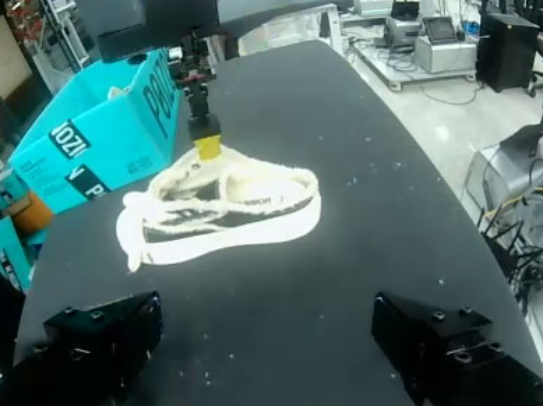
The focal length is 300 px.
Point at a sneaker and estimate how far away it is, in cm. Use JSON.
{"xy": [198, 207], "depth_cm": 28.8}
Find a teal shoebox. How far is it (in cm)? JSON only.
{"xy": [91, 144], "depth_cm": 40.5}
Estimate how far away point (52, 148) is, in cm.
38.5
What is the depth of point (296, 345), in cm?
25.4
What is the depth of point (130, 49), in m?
0.209
